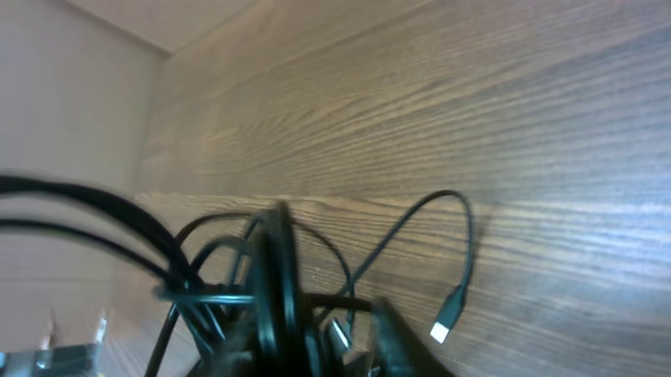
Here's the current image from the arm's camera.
From the spot at (458, 332), how far is the spot at (625, 182)? (in metres) Answer in a sentence.

The distance is about 0.160 m.

Work out how far the spot at (327, 32) is from the camera's viewpoint. (in metres) Answer in a sentence.

I'd say 0.470 m.

does the spot at (565, 271) sit closer to the lens than the spot at (243, 206) does
(Y/N)

Y

Can you tell how far the spot at (547, 36) is from the camera? (in metres) Answer in a sentence.

It's about 0.273 m away.

Compare the depth of the spot at (458, 332) and the spot at (145, 20); which is closer to the camera? Answer in a sentence.

The spot at (458, 332) is nearer.

What distance is there between the spot at (243, 206) and the spot at (327, 32)? (in metres) Tell me briefly.

approx 0.281 m

Taking depth into account, what's the distance between the spot at (565, 271) and the spot at (547, 36)? (in metres) Answer in a sentence.

The distance is about 0.186 m.

From the camera, how far is the spot at (625, 182)? (in metres) Tell me briefly.

Somewhere near 0.222 m.

